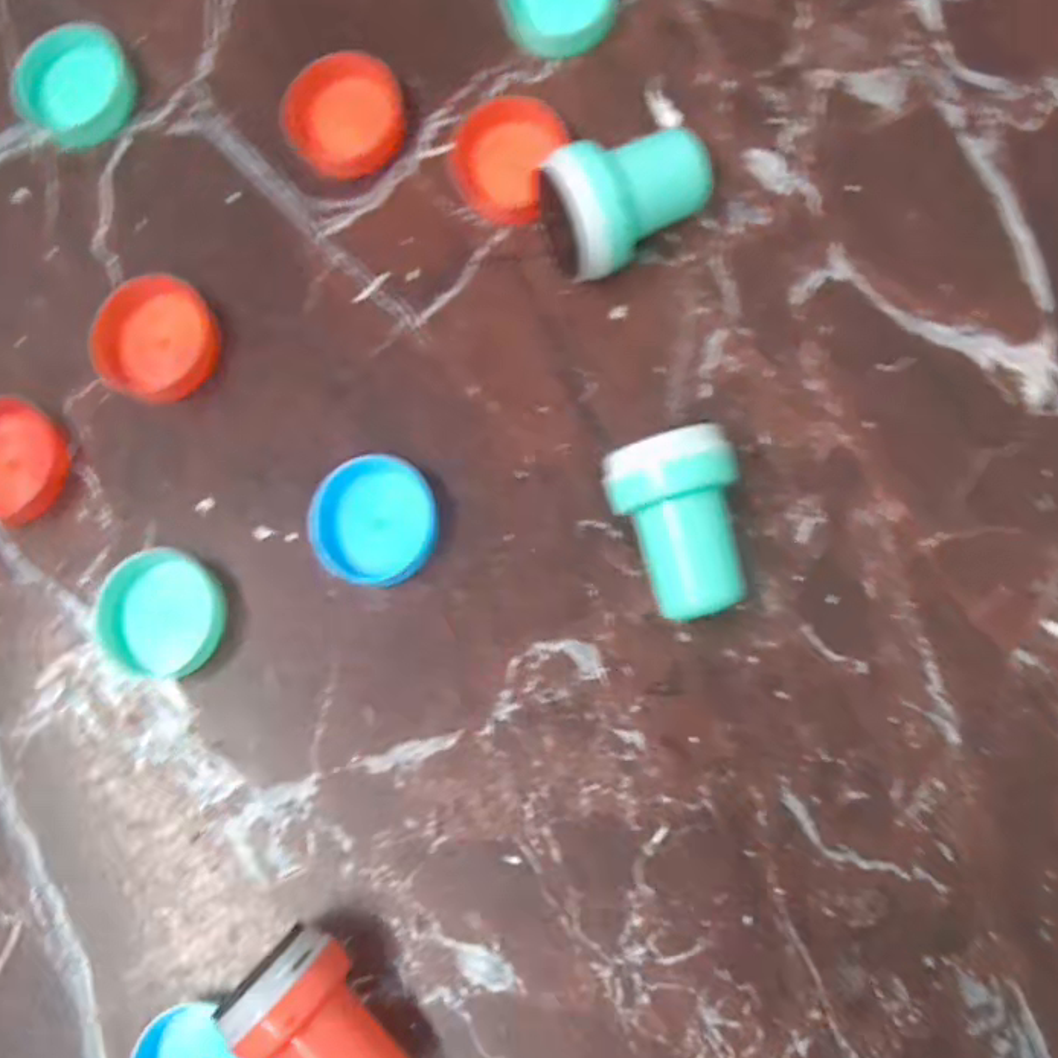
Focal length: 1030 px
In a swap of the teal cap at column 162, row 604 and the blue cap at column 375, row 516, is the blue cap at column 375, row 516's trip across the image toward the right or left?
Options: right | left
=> left
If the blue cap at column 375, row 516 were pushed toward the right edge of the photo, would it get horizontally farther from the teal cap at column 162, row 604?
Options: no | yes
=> yes
